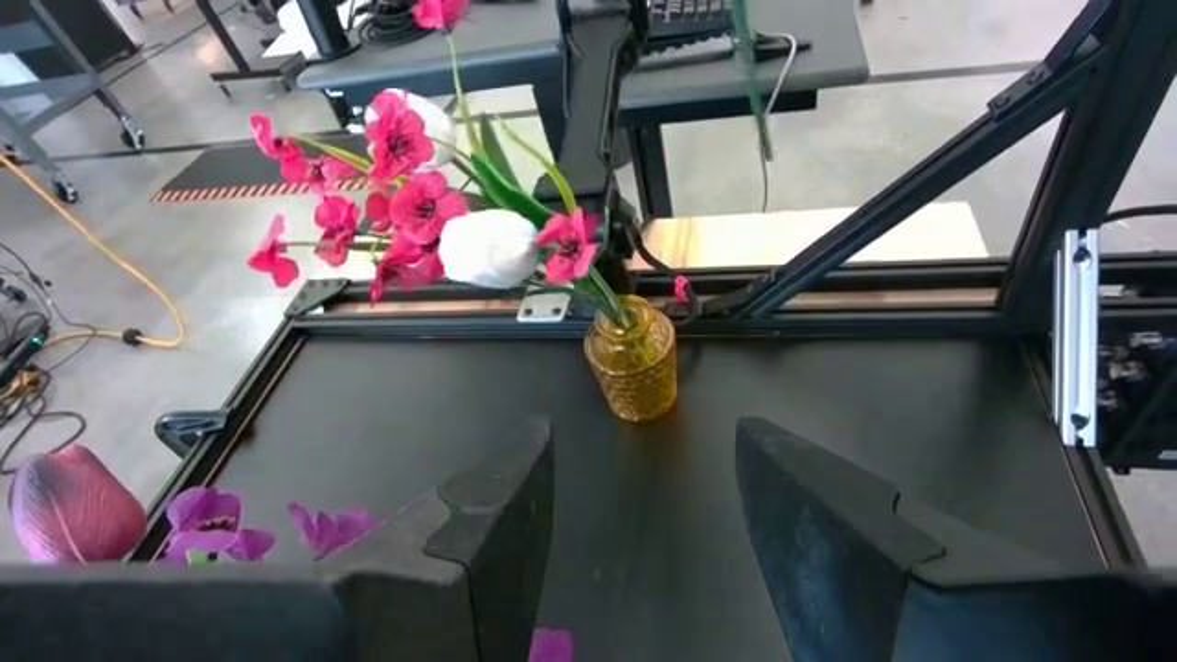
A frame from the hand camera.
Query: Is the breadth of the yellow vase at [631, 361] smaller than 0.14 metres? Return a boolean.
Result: True
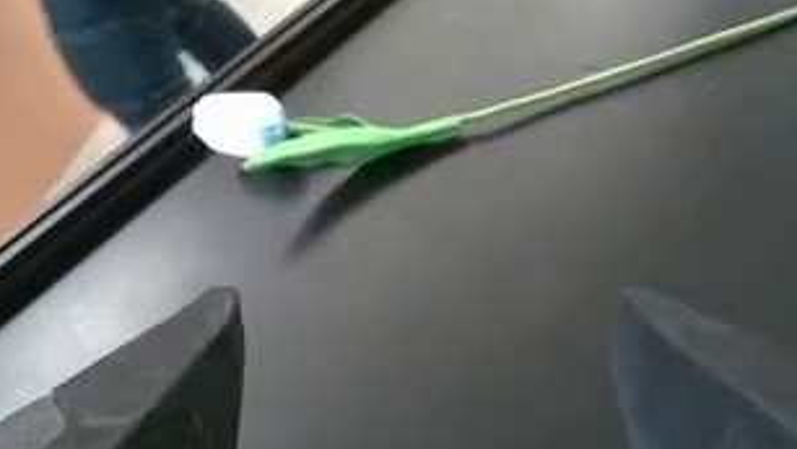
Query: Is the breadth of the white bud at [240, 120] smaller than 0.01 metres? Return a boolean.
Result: False
